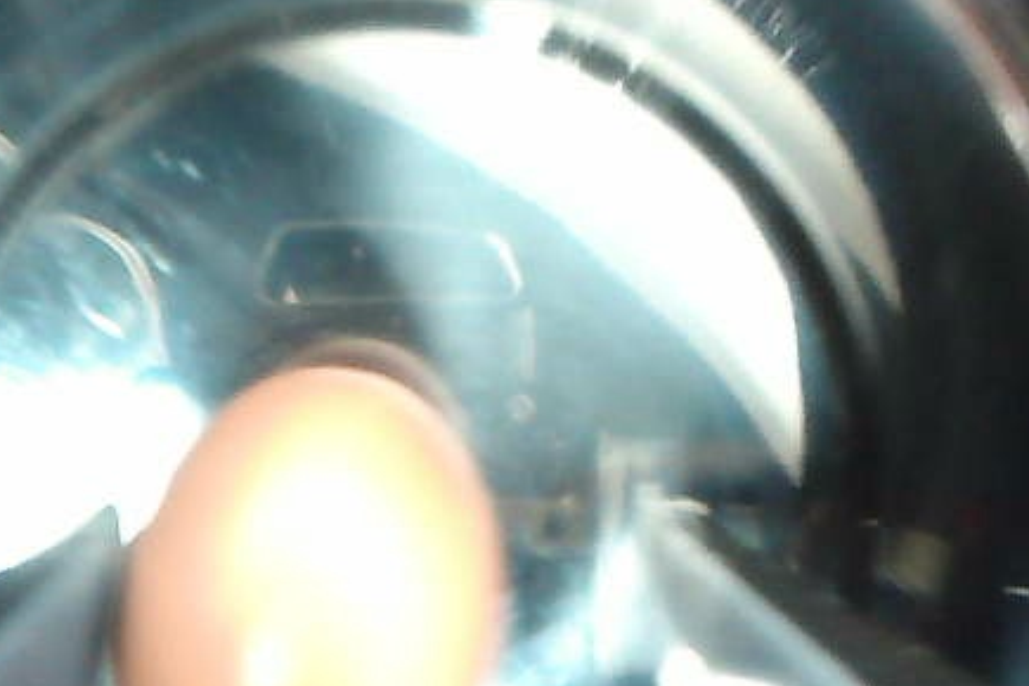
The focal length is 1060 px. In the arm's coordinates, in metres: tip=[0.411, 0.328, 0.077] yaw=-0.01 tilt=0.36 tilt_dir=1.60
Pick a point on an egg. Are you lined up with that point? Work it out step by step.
Egg: pixel (311, 618)
Going straight down, the gripper lands at: (403, 521)
Error right in the image ≈ -0.008 m
Error up in the image ≈ -0.001 m
Image right, in the arm's axes = (cos(yaw), sin(yaw)) = (cos(-0.01), sin(-0.01)) = (1.000, -0.010)
Image up, in the arm's axes = (-sin(yaw), cos(yaw)) = (0.010, 1.000)
Move = error right · image right + error up · image up = -0.008 · (1.000, -0.010) + (-0.001) · (0.010, 1.000) = (-0.008, -0.001) m
New position = tip + move = (0.411, 0.328) + (-0.008, -0.001) = (0.403, 0.327) m
Distance to move = √((-0.008)² + (-0.001)²) = 0.008 m
Lined up (within 0.02 m)? 0.008 < 0.02, so yes
